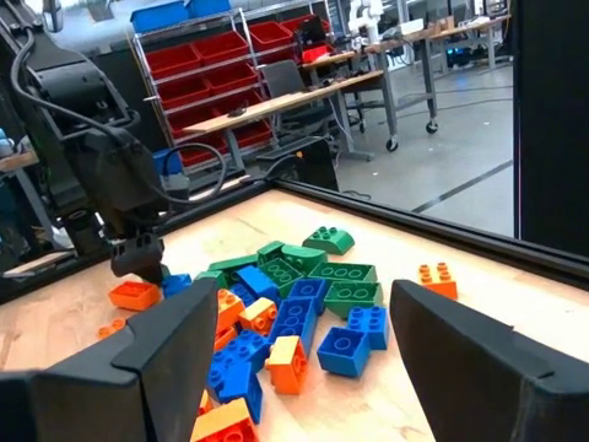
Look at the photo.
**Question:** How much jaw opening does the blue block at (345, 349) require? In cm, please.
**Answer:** 3.7 centimeters

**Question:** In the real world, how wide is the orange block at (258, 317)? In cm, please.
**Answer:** That'd be about 2.9 centimeters.

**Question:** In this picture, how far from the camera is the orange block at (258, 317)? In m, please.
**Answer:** I'd estimate 0.368 meters.

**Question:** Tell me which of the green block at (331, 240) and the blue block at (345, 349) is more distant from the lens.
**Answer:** The green block.

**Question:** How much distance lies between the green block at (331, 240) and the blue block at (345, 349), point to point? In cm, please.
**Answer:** The distance is about 20.5 centimeters.

